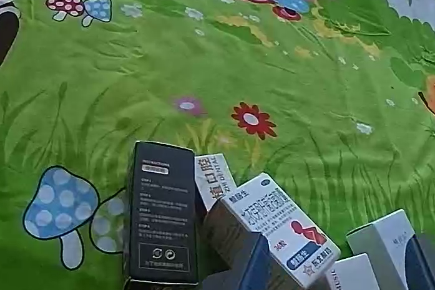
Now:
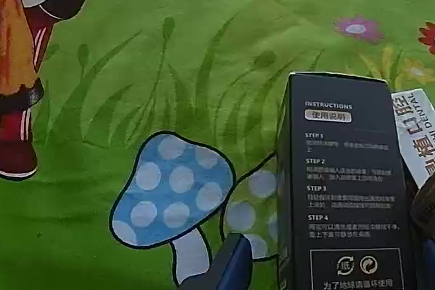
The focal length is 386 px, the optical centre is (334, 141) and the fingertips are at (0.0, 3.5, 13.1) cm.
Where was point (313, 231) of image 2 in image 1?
[141, 233]
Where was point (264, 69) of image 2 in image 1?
[122, 130]
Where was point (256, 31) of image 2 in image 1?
[120, 101]
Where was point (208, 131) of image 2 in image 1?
[84, 169]
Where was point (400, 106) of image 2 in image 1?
[205, 164]
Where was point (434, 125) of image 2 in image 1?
[226, 179]
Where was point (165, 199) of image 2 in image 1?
[57, 210]
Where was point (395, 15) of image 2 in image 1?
[217, 96]
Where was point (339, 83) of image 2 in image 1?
[164, 149]
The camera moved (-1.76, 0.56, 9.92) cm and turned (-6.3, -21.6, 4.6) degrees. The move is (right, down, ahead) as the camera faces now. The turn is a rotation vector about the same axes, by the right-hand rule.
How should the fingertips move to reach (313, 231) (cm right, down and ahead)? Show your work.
In image 1: (141, 233)
Lens distortion: too large to triangulate
Estimated depth ≈ 10.8 cm
Right of the camera = (x − centre x) × depth ÷ focal length = (313 − 334) × 10.8 ÷ 386 = -0.6 cm
Down from the camera = (y − centre y) × depth ÷ focal length = (231 − 141) × 10.8 ÷ 386 = 2.5 cm
From the fingertips = (right, down, depth) − fingertips = (-0.6, 2.5, 10.8) − (0.0, 3.5, 13.1) = (-0.6, -1.0, -2.3) cm
Between the fingers? maybe
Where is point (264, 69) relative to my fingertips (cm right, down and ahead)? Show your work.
In image 1: (122, 130)
Lens distortion: too large to triangulate
Estimated depth ≈ 18.0 cm
Right of the camera = (x − centre x) × depth ÷ focal length = (264 − 334) × 18.0 ÷ 386 = -3.3 cm
Down from the camera = (y − centre y) × depth ÷ focal length = (69 − 141) × 18.0 ÷ 386 = -3.4 cm
From the fingertips = (right, down, depth) − fingertips = (-3.3, -3.4, 18.0) − (0.0, 3.5, 13.1) = (-3.3, -6.9, 4.9) cm
Between the fingers? no
